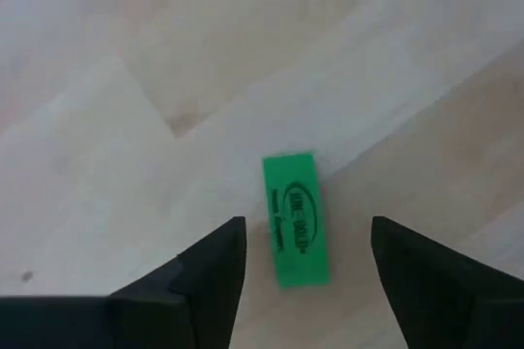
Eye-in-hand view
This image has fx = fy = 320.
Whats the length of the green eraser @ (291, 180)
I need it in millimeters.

about 47 mm

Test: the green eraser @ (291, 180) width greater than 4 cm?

no

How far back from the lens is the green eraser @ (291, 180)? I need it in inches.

about 4.5 in

